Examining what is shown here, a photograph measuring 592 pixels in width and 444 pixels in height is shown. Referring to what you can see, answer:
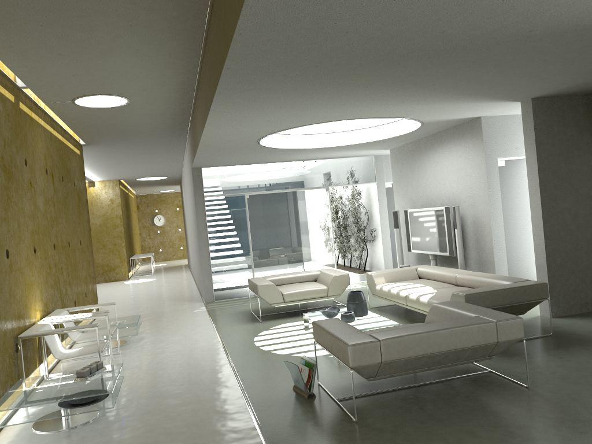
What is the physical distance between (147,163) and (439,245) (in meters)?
8.24

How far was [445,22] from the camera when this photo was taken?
333 centimetres

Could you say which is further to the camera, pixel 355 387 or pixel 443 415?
pixel 355 387

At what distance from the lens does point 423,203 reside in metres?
9.17

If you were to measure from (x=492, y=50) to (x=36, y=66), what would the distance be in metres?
4.33

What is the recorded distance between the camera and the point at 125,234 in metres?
17.1

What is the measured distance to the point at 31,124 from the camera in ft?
20.5

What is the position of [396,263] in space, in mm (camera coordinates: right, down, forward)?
(2250, 922, 11432)

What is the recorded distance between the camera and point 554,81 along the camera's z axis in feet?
17.8

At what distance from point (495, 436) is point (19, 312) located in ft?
14.5

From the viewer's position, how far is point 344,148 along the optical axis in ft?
31.1

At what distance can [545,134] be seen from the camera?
6292mm

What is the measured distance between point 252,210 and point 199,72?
15.8ft

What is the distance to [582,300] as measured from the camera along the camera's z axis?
20.9 ft

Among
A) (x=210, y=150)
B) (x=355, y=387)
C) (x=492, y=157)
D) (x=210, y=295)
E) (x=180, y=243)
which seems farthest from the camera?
(x=180, y=243)

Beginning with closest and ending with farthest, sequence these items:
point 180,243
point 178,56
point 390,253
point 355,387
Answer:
point 355,387, point 178,56, point 390,253, point 180,243

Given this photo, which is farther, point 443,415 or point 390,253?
point 390,253

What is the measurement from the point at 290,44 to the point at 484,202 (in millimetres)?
4877

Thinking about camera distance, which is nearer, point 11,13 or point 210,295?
point 11,13

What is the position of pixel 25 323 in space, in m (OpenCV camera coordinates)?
(-2.75, 1.03, 5.21)

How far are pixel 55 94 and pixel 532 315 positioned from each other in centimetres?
653

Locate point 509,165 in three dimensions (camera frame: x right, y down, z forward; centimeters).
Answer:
(314, -83, 756)

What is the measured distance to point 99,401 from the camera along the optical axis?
4.15m
